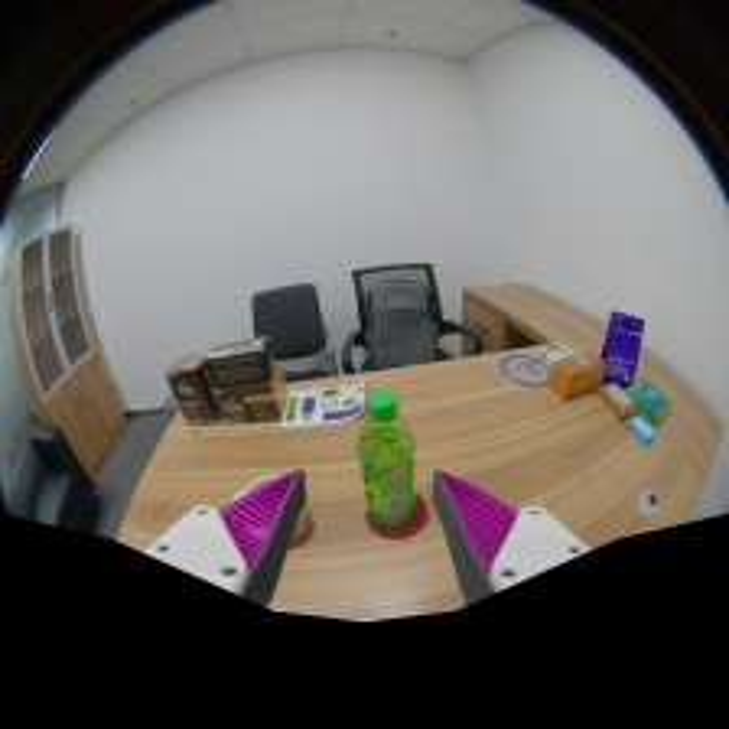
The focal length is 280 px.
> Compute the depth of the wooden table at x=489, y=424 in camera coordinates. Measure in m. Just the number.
0.501
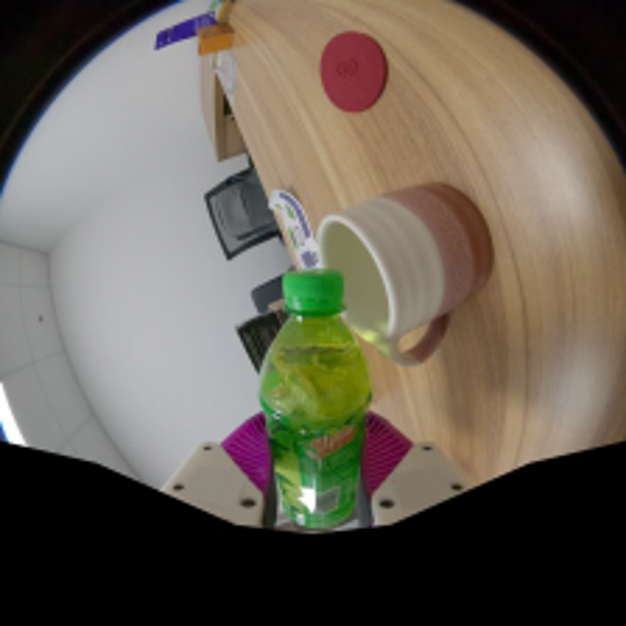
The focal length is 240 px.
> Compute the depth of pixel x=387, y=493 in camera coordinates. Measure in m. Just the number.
0.063
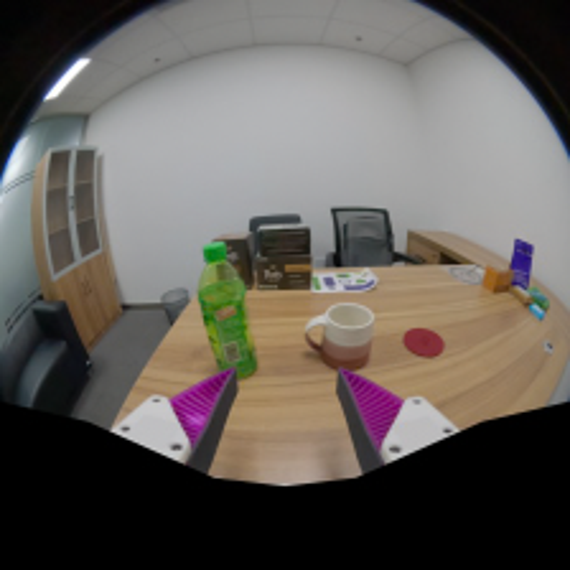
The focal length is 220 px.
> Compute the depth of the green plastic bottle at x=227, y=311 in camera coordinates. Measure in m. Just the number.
0.270
